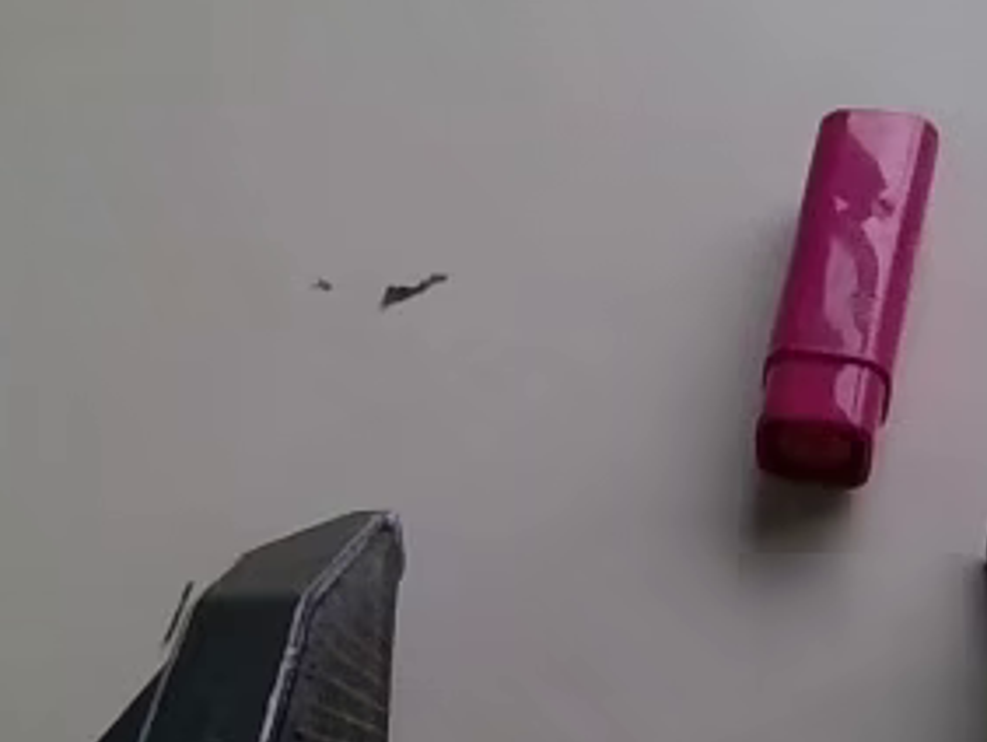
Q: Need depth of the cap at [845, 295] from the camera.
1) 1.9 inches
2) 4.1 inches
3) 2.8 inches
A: 2)
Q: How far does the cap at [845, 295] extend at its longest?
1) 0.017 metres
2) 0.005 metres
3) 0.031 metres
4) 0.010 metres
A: 3)
